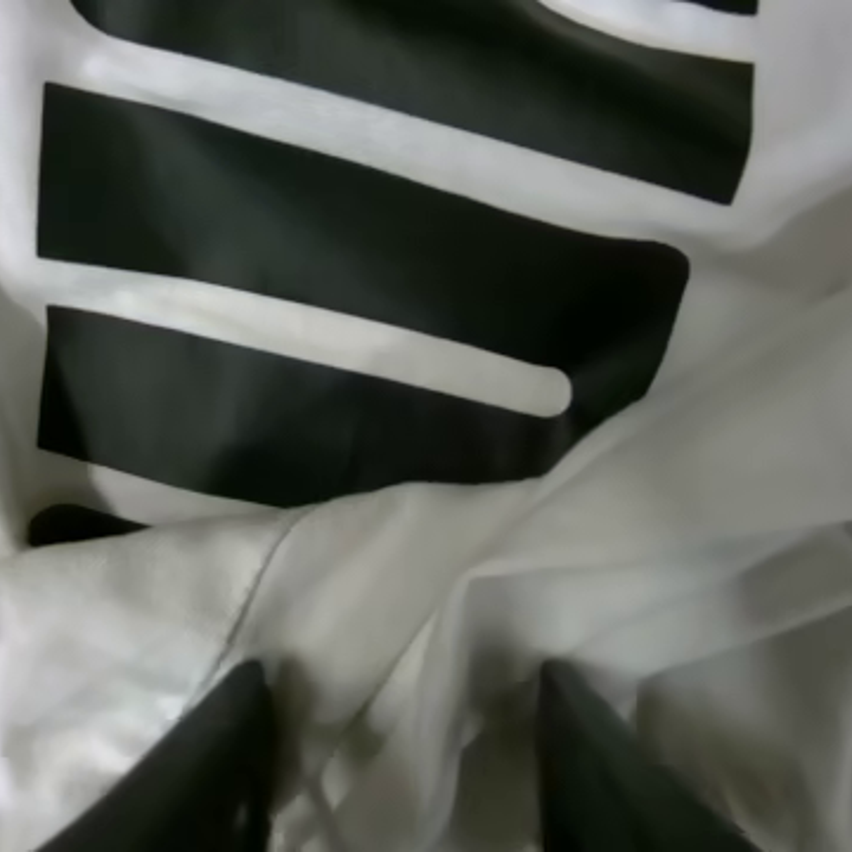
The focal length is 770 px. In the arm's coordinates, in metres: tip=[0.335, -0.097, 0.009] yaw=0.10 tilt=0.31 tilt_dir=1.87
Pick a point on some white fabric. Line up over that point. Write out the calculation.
White fabric: at (831, 557)
Spot straight below the gripper: (402, 700)
Error right in the picture ≈ 0.052 m
Error up in the picture ≈ 0.018 m
Picture right, in the arm's axes = (cos(yaw), sin(yaw)) = (cos(0.10), sin(0.10)) = (0.995, 0.100)
Picture up, in the arm's axes = (-sin(yaw), cos(yaw)) = (-0.100, 0.995)
Move = error right × picture right + error up × picture up = 0.052 × (0.995, 0.100) + 0.018 × (-0.100, 0.995) = (0.050, 0.023) m
Target = tip + move = (0.335, -0.097) + (0.050, 0.023) = (0.385, -0.074) m
Distance to move = √(0.050² + 0.023²) = 0.055 m
Lined up before the move (within 0.02 m)? 0.055 ≥ 0.02, so no
